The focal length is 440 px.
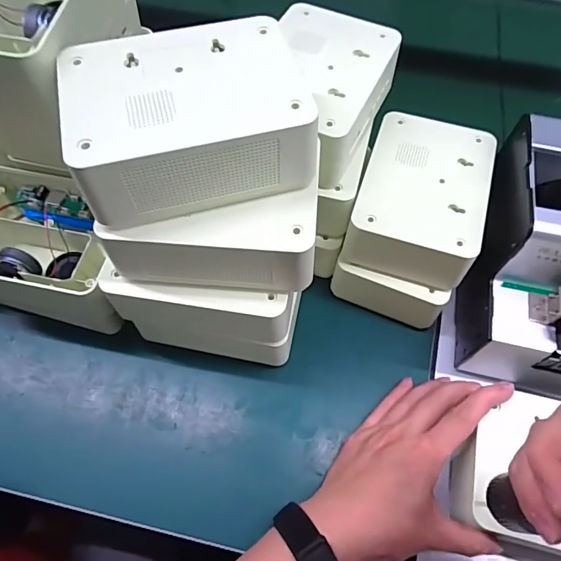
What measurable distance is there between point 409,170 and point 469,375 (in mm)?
189

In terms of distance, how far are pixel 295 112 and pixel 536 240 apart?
19.5 cm

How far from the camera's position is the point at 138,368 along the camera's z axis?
1.319 ft

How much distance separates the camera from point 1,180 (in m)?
0.392

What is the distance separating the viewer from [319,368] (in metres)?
0.415

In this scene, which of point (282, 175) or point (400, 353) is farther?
point (400, 353)

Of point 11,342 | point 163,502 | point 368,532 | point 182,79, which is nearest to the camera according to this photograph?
point 182,79

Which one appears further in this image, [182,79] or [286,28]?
[286,28]

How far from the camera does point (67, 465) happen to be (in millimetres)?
365

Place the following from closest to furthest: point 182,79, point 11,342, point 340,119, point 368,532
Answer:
point 182,79 < point 368,532 < point 340,119 < point 11,342

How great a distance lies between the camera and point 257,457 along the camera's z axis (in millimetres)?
376

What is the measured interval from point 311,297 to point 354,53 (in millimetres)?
217

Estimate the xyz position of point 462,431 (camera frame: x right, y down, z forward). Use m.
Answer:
(0.133, 0.111, 0.320)

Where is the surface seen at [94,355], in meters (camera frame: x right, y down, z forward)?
(-0.173, 0.070, 0.408)

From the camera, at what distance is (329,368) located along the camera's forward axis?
1.368ft

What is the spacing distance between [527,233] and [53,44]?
0.329 metres

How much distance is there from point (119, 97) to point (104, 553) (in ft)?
1.503

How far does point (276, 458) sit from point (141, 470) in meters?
0.113

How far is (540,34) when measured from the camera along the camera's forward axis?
2.323 feet

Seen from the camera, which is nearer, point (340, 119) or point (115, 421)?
point (340, 119)

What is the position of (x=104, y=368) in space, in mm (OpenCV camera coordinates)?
(-161, 81, 402)

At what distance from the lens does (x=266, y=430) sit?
38.7 centimetres

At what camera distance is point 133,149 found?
23.0cm
